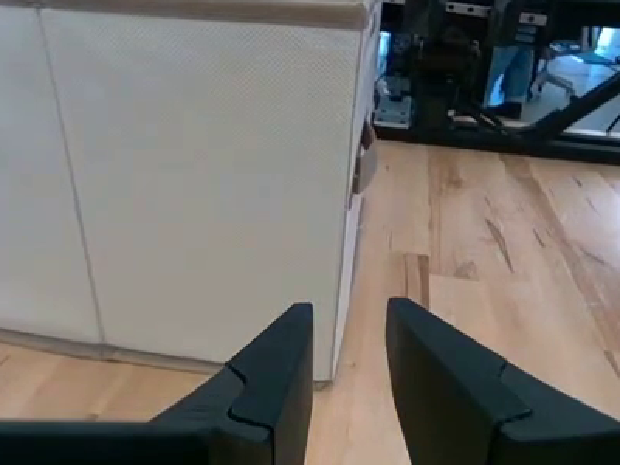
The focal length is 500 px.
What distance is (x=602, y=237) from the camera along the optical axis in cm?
50.4

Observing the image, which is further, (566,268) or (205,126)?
(566,268)

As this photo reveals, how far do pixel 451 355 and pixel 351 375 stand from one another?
0.254 m

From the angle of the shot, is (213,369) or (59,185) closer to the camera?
(59,185)

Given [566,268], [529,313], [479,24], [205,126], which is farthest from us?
[479,24]

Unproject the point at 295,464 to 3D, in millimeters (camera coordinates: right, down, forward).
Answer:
(-2, 34, 74)

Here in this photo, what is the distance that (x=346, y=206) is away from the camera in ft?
0.808

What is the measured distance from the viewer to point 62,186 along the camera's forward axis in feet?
0.887

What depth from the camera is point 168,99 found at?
9.18 inches

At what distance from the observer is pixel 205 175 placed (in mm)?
250

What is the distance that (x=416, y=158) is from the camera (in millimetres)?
688

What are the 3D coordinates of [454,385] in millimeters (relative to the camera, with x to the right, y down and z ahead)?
(20, 21, 68)

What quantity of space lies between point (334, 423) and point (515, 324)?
0.170m

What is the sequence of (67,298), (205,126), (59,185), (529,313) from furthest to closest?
(529,313), (67,298), (59,185), (205,126)

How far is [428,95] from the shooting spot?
71.3 cm

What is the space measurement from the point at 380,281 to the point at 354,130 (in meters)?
0.210

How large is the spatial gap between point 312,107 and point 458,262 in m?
0.271

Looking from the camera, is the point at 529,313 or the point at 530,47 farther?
the point at 530,47

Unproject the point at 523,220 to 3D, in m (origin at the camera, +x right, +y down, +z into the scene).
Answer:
(0.226, -0.012, 0.532)

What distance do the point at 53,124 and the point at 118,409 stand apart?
160mm

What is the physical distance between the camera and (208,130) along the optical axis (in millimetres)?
237

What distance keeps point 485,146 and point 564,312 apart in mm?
408

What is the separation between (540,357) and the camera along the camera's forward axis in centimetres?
34.2
